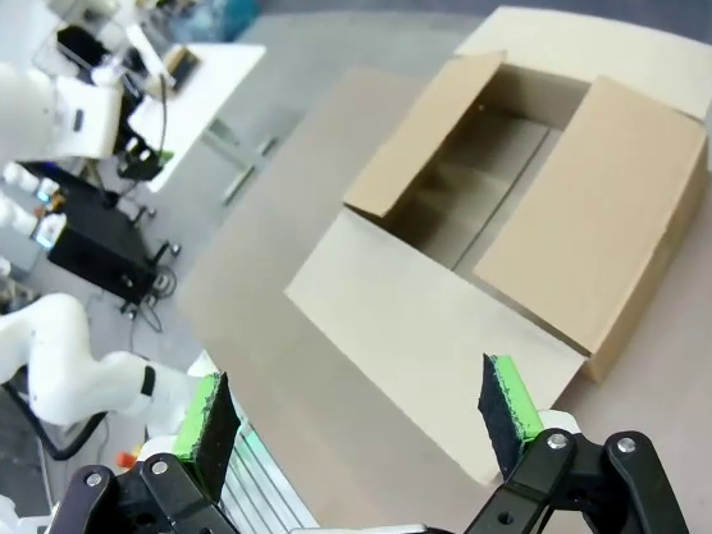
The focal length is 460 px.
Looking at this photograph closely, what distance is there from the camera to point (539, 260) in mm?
365

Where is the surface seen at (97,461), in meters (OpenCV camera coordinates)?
(-1.562, 1.191, 2.372)

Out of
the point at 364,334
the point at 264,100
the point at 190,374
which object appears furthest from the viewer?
the point at 264,100

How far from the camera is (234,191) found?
273.7 cm

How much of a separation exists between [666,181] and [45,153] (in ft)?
1.83

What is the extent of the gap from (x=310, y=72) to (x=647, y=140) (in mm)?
2801

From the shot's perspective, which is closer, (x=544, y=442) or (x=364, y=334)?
(x=544, y=442)

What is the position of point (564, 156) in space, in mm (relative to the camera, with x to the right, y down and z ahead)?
(185, -97, 379)

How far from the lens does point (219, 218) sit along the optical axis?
106.13 inches

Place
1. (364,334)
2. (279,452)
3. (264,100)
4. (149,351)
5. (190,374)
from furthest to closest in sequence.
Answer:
(264,100)
(149,351)
(190,374)
(279,452)
(364,334)

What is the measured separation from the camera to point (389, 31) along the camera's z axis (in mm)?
2527

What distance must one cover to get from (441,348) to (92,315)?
3490 mm

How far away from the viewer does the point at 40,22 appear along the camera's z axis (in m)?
4.02

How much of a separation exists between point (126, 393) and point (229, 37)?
4.09 metres

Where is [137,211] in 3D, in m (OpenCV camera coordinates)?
(-1.731, -0.441, 3.421)

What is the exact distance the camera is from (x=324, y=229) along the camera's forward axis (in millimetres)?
730

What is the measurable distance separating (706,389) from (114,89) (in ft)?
2.01

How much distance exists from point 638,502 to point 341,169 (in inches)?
28.93

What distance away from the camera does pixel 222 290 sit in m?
0.82

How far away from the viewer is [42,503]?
2.43 metres

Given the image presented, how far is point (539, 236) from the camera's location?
0.37 m

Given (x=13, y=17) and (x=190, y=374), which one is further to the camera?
(x=13, y=17)

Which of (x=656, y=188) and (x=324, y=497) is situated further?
(x=324, y=497)
